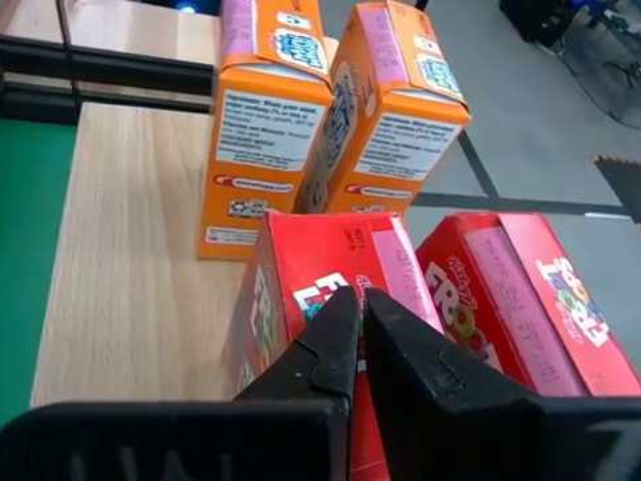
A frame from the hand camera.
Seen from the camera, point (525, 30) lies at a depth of 260.0cm.
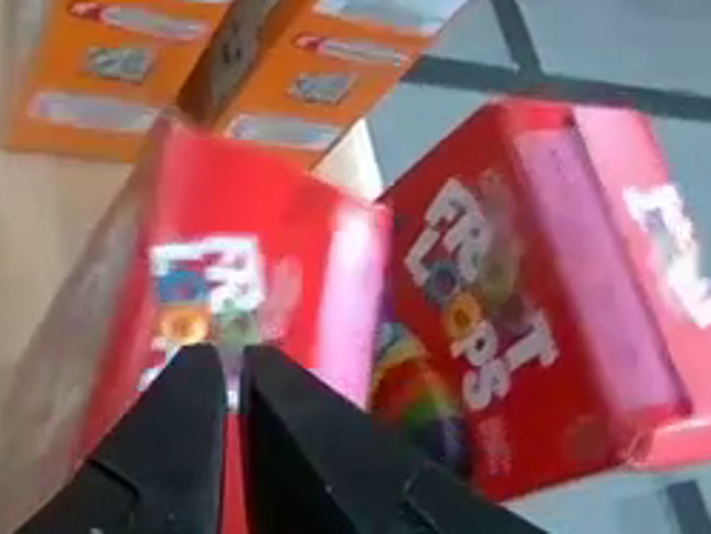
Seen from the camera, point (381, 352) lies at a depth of 21.9cm.
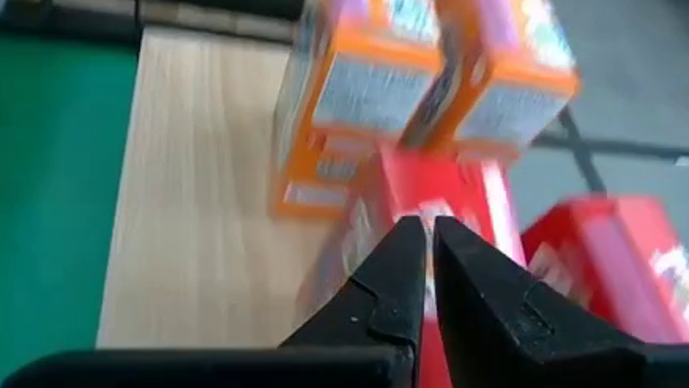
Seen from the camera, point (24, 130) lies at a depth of 29.5cm.
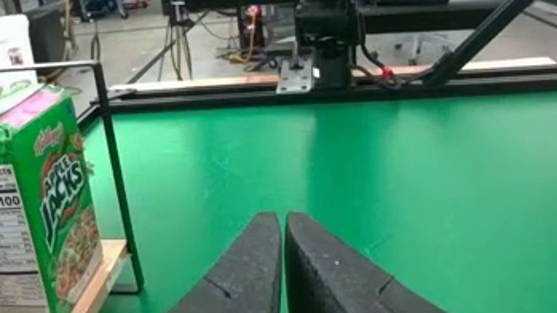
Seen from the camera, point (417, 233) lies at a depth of 44.2cm.
